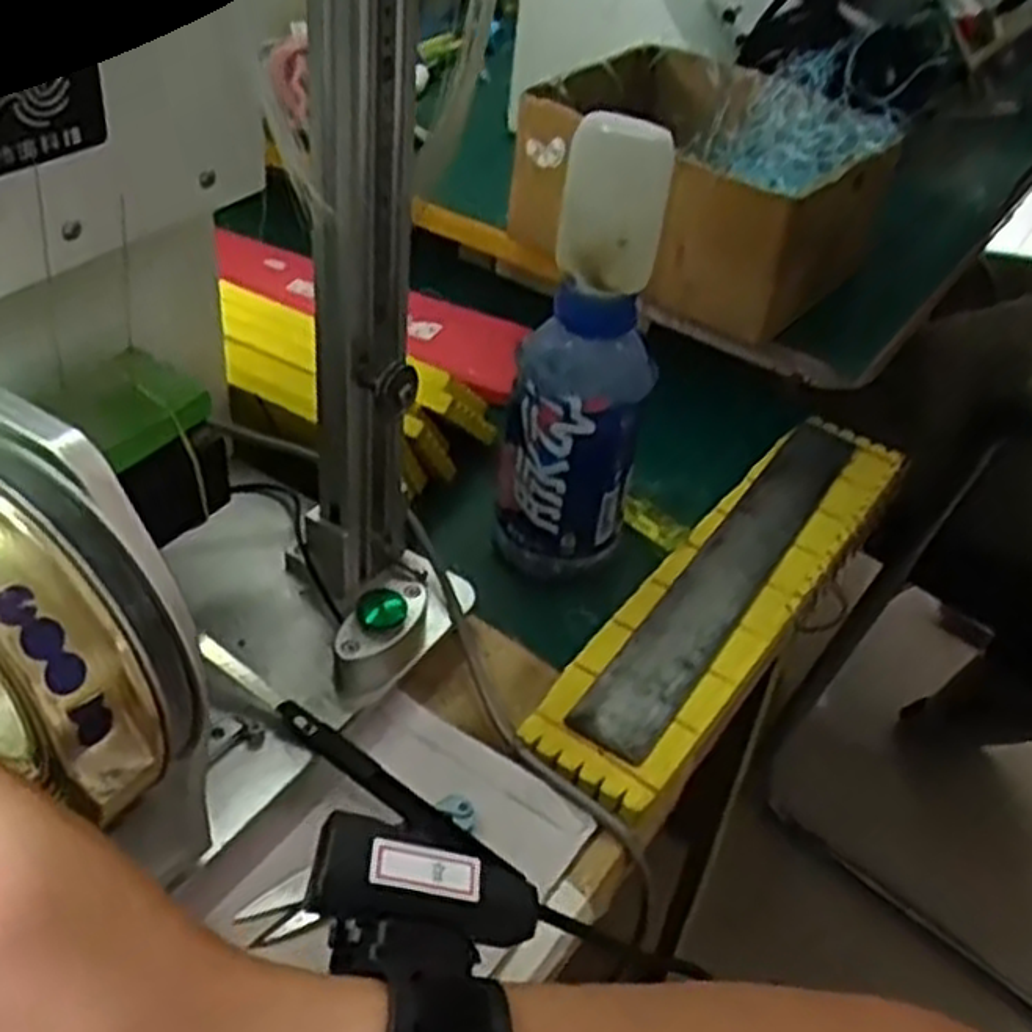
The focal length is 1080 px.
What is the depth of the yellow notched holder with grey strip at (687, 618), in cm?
58.8
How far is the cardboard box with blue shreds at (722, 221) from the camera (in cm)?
68.4
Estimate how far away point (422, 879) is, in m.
0.326
